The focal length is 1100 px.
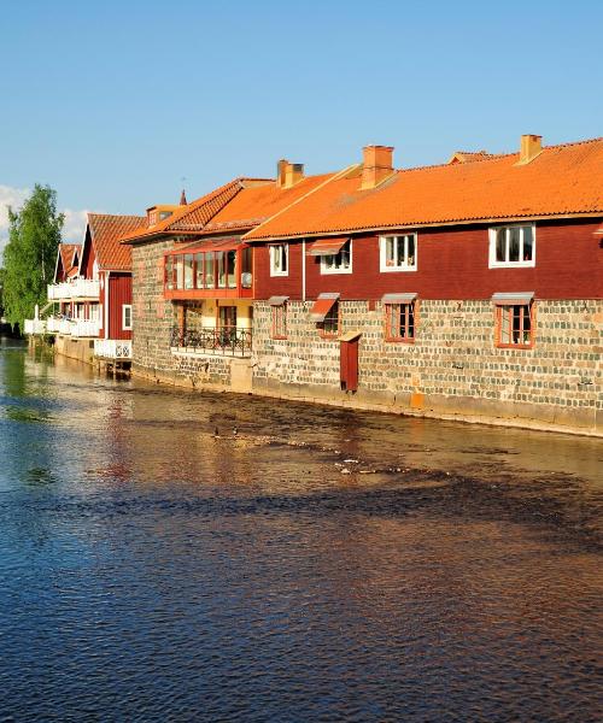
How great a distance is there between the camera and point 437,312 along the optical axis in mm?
37312

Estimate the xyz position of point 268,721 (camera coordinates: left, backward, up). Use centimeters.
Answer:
(29, -962, -316)

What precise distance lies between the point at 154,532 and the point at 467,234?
21.4 metres

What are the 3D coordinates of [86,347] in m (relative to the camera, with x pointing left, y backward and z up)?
(14.91, -75.88, 0.96)

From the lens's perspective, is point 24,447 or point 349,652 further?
point 24,447

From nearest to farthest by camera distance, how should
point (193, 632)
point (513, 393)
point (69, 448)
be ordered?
point (193, 632) → point (69, 448) → point (513, 393)

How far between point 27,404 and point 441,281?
16320 millimetres

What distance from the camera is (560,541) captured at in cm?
1691

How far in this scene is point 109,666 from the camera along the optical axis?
35.8ft

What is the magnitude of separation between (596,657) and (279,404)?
3173 cm

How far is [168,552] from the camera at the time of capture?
15852 mm

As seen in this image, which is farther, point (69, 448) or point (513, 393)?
point (513, 393)

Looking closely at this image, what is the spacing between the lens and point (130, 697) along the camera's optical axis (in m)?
10.1

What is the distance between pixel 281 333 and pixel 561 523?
1095 inches

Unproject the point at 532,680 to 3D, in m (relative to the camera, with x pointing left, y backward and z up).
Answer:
(-2.23, -10.58, -3.08)

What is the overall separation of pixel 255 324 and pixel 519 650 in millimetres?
36478

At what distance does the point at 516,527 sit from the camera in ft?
59.2

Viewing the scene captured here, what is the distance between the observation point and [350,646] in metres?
11.6

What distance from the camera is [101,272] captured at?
7281 centimetres

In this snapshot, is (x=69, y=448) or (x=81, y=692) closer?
(x=81, y=692)

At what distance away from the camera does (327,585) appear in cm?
1408

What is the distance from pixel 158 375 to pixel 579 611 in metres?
45.7

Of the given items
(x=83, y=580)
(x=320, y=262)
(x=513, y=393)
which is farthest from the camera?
(x=320, y=262)
